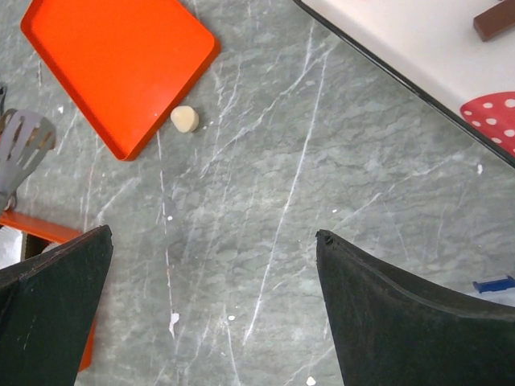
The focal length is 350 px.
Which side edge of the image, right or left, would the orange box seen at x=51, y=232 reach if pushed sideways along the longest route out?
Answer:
Right.
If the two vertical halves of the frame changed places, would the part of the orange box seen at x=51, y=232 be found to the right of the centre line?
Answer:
Yes.
